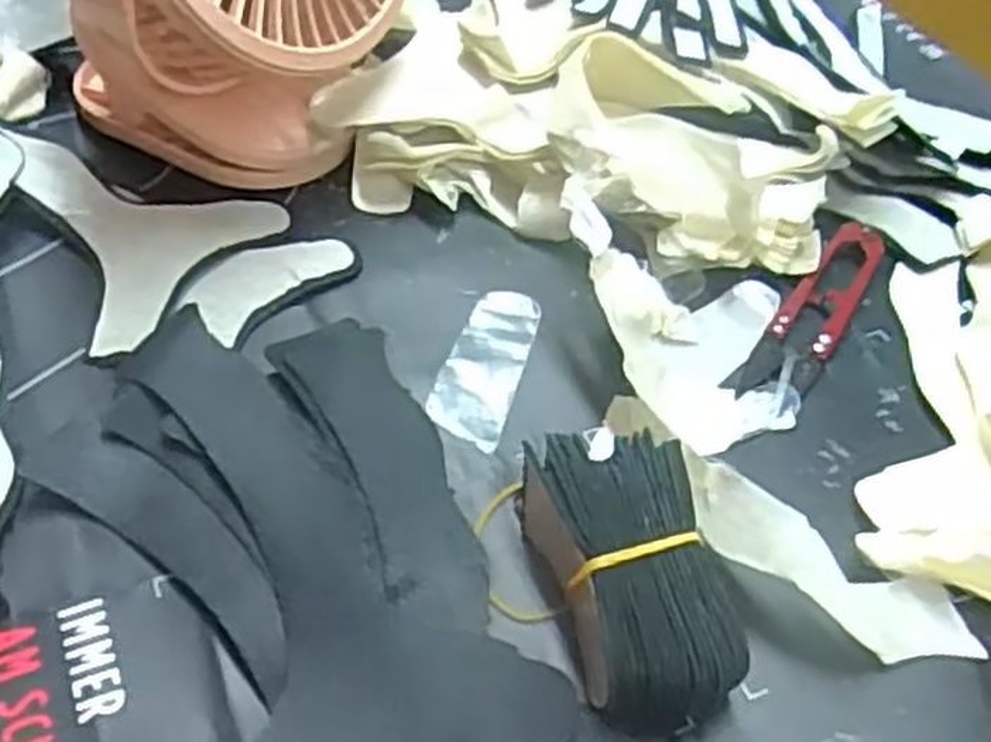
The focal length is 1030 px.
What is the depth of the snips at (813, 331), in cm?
37.3
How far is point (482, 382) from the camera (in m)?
0.355
